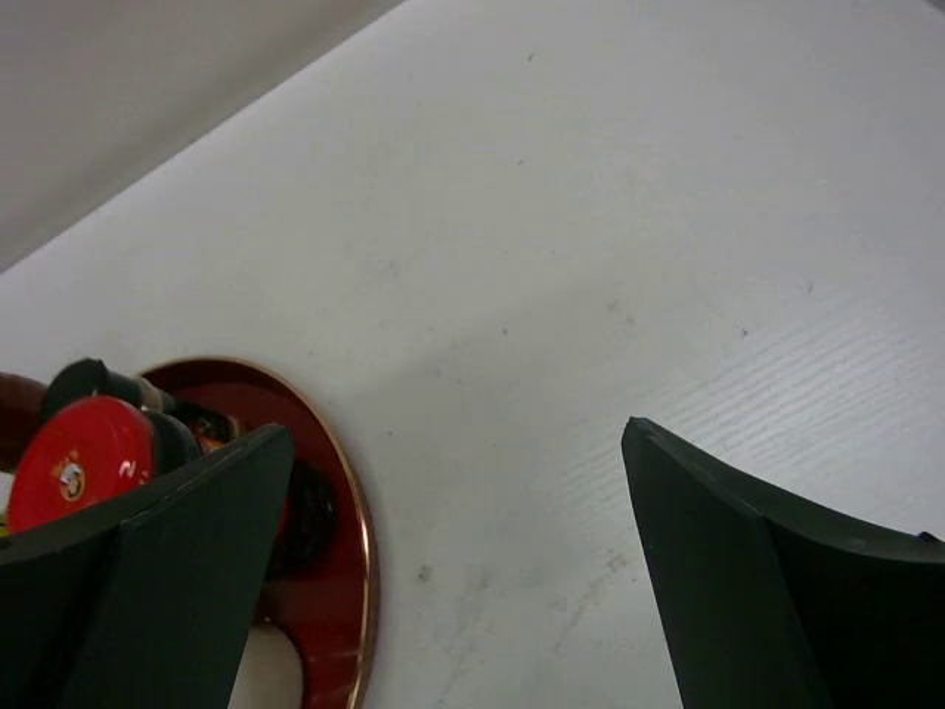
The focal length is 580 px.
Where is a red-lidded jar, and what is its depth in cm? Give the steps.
Location: (104, 446)
Opposite edges: (14, 481), (170, 418)
Size in the image = √((170 - 14)² + (481 - 418)²) = 168 px
Actual size ≈ 6.3 cm
Distance = focal length × actual size / size in the image = 580 × 6.3 / 168 = 21.8 cm
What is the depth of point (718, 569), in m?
0.091
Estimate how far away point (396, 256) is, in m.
0.381
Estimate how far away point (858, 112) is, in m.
0.302
